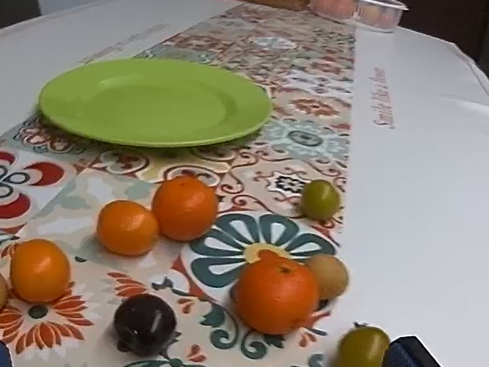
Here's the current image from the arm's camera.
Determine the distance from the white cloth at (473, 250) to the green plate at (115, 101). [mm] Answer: 347
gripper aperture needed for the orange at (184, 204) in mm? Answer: 36
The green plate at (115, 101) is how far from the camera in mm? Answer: 432
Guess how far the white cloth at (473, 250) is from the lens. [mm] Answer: 292
